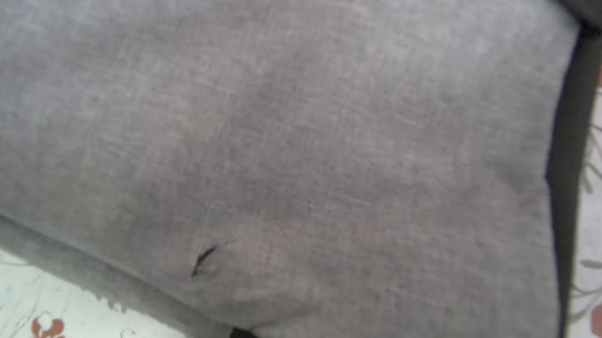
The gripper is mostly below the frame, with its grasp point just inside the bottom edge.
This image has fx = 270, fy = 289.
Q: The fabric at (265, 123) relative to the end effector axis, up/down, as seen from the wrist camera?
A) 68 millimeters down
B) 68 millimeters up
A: B
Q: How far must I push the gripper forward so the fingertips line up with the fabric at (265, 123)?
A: 8 millimeters
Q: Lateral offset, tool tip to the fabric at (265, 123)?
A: 2 millimeters to the left
